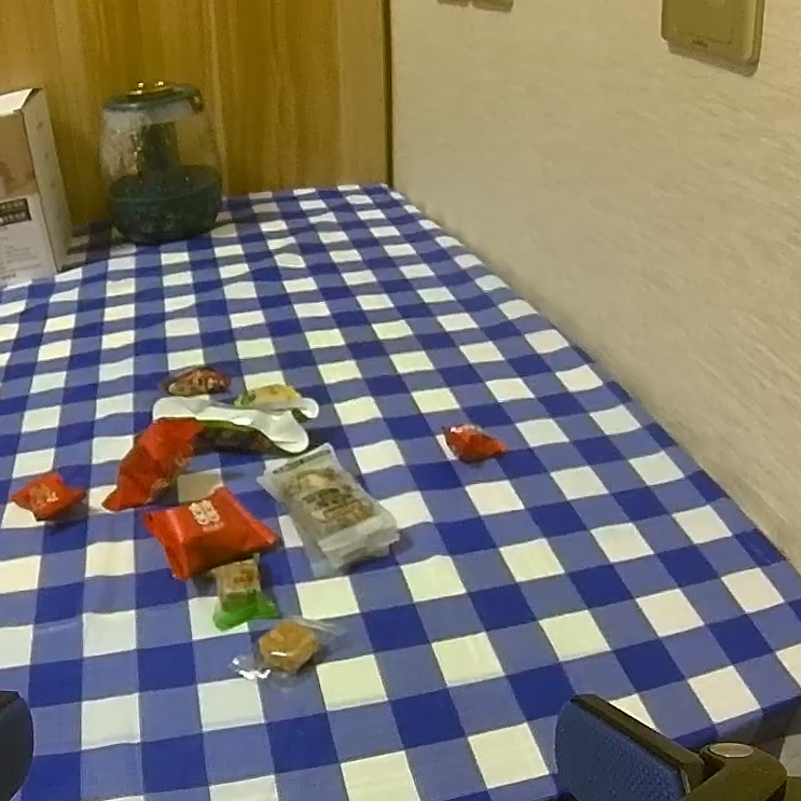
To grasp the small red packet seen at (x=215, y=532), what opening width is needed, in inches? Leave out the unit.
1.4
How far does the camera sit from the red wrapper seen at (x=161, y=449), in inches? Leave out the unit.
17.7
